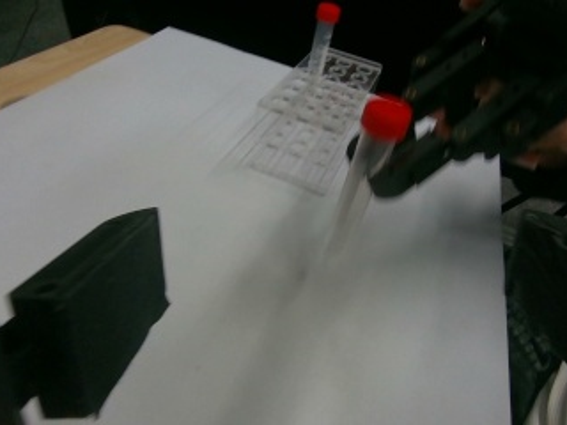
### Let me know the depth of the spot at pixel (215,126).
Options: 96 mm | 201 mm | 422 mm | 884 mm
422 mm

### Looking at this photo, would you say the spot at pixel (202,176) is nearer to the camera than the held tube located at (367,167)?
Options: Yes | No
No

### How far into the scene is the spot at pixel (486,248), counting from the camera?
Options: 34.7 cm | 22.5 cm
34.7 cm

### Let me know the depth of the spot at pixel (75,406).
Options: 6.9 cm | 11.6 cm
6.9 cm

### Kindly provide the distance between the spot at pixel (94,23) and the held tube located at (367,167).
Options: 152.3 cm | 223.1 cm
152.3 cm

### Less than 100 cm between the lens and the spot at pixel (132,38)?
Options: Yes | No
Yes

